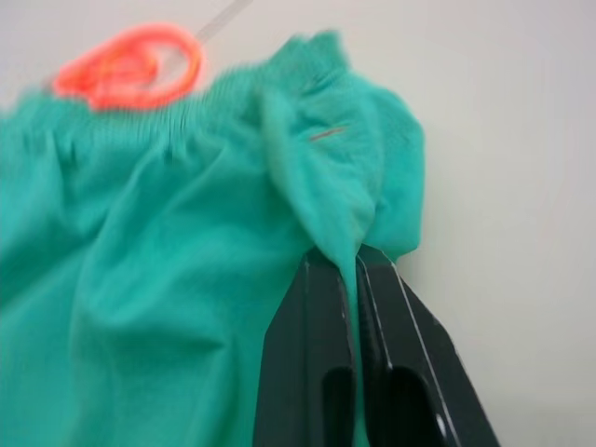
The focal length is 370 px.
Let me know whether the shorts seen at (345, 199) is farther from the camera than 20cm. (Y/N) -> N
Depth of the point at (369, 388) from the viewer, in centimeters? -> 6.3cm
Which sits in front relative to the camera, the point at (394, 273) or the point at (224, 277)? -> The point at (394, 273)
